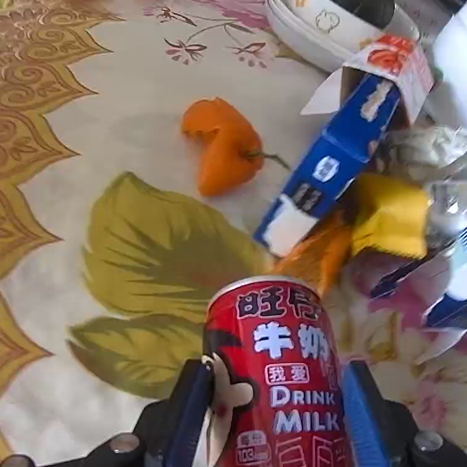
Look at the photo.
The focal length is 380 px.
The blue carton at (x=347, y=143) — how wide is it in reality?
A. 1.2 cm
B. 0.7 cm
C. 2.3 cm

C.

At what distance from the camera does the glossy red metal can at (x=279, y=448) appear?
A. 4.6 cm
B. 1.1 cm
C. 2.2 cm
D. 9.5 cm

D.

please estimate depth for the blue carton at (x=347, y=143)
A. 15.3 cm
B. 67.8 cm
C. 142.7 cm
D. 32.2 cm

A.

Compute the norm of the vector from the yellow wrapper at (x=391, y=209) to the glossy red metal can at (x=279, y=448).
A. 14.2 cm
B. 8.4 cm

A.

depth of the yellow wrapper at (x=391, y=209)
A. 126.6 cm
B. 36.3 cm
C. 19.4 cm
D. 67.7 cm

C.

